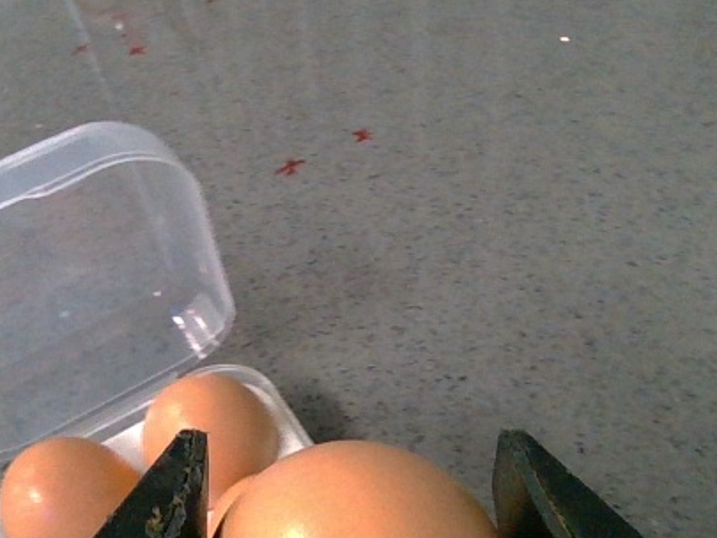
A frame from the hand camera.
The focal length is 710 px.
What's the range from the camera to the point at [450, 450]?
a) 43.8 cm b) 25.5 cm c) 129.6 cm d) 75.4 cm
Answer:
b) 25.5 cm
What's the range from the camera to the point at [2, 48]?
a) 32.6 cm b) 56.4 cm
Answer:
b) 56.4 cm
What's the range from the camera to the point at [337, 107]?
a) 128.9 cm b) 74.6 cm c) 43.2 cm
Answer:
c) 43.2 cm
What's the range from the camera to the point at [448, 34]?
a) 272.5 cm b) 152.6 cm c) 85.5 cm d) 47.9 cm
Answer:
d) 47.9 cm
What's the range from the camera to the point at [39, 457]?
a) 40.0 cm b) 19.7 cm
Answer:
b) 19.7 cm
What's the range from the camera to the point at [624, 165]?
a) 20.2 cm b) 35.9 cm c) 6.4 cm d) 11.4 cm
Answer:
b) 35.9 cm
